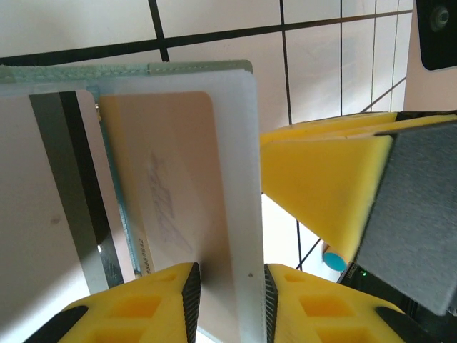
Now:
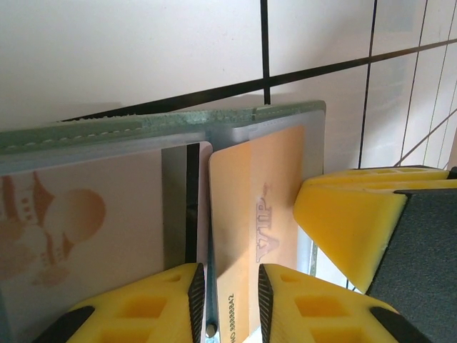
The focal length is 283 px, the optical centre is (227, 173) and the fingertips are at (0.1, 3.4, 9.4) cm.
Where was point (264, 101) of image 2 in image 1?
[162, 59]
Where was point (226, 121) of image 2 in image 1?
[115, 76]
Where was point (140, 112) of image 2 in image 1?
[11, 64]
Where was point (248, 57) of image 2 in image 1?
[139, 17]
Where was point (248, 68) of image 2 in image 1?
[138, 28]
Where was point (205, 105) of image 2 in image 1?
[89, 61]
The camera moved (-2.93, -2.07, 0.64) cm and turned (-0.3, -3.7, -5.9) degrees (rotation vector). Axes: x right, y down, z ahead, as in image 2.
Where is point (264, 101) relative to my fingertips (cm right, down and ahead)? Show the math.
Same point in image 1: (162, 59)
Lens distortion: small
Corrected for the turn = (162, 59) rotated by (0.3, 3.7, 5.9) degrees = (193, 53)
Shift in x = 193 - 264 = -71 px
Pixels from centre = 193 - 227 = -34 px
Depth = (focal length * move right - pixels from centre * move ahead) / shift = (283 * (-2.93) - (-34) * 0.64) / (-71) = (-829.19 - (-21.76)) / (-71) = -807.43 / (-71) = 11.4 cm
Right of the camera = (x - centre x) * depth / focal length = (264 - 227) * 11.4 / 283 = 1.5 cm
Down from the camera = (y - centre y) * depth / focal length = (101 - 173) * 11.4 / 283 = -2.9 cm
Offset = (right, down, depth) - fingertips = (1.5, -2.9, 11.4) - (0.1, 3.4, 9.4) = (1.4, -6.3, 2.0) cm
Between the fingers? no
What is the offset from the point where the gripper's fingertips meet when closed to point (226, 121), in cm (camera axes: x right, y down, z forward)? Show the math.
Same point in image 1: (115, 76)
Lens distortion: small
Corrected for the turn = (115, 76) rotated by (0.3, 3.7, 5.9) degrees = (146, 67)
Shift in x = 146 - 226 = -80 px
Pixels from centre = 146 - 227 = -81 px
Depth = (focal length * move right - pixels from centre * move ahead) / shift = (283 * (-2.93) - (-81) * 0.64) / (-80) = (-829.19 - (-51.84)) / (-80) = -777.35 / (-80) = 9.7 cm
Right of the camera = (x - centre x) * depth / focal length = (226 - 227) * 9.7 / 283 = 0.0 cm
Down from the camera = (y - centre y) * depth / focal length = (121 - 173) * 9.7 / 283 = -1.8 cm
Offset = (right, down, depth) - fingertips = (0.0, -1.8, 9.7) - (0.1, 3.4, 9.4) = (-0.1, -5.2, 0.3) cm
Between the fingers? no
